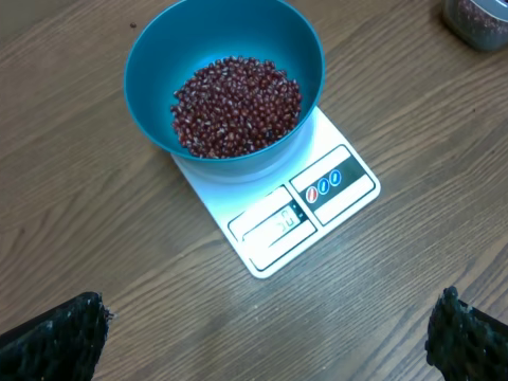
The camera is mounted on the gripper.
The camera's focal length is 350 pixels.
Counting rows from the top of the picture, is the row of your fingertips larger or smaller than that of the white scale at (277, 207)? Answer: Larger.
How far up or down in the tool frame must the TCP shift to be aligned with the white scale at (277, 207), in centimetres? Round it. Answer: Down 9 centimeters.
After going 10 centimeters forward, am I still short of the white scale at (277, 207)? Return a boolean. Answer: True
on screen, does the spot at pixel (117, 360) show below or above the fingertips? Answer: Below.
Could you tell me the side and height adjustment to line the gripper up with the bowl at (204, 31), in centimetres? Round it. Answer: Left 7 centimeters; up 7 centimeters.
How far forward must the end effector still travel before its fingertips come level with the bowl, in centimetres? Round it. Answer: 30 centimeters.
